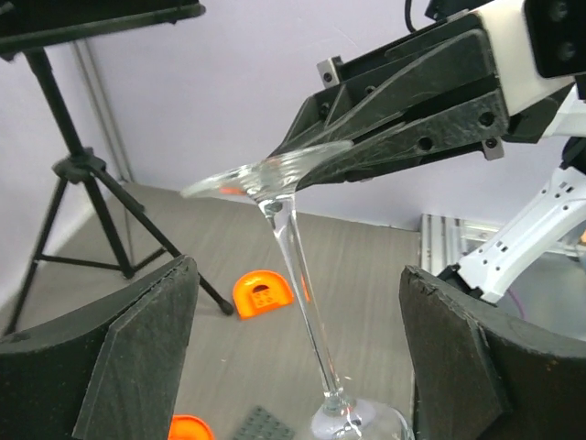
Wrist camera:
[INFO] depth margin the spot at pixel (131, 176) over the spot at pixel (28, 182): 10.4 inches
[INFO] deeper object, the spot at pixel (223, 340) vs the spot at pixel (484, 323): the spot at pixel (223, 340)
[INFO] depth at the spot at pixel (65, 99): 31.5 inches
